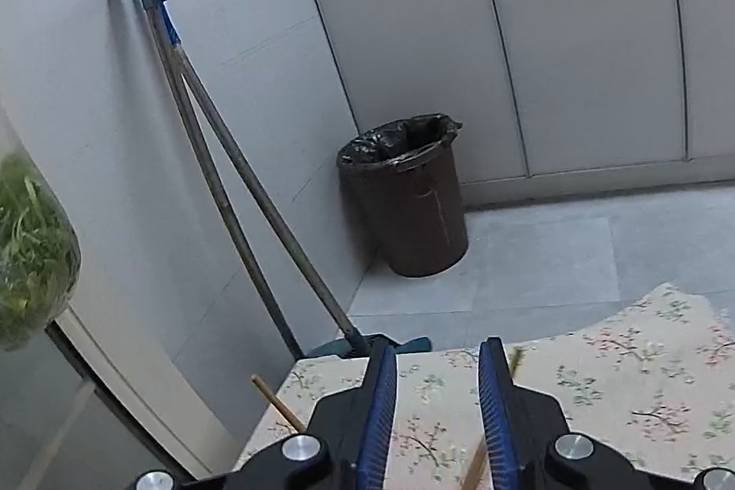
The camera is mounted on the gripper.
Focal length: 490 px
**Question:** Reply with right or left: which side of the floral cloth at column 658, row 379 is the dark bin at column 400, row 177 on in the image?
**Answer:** Left

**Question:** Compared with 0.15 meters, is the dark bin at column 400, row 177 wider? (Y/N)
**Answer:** Y

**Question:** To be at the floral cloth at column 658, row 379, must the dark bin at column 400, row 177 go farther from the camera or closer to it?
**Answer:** Closer

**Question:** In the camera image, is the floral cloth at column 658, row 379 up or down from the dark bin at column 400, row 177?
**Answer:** Down

